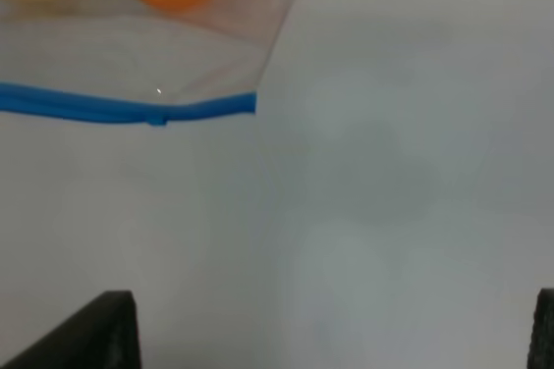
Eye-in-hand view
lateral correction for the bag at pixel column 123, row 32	left
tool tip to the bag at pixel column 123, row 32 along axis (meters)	0.306
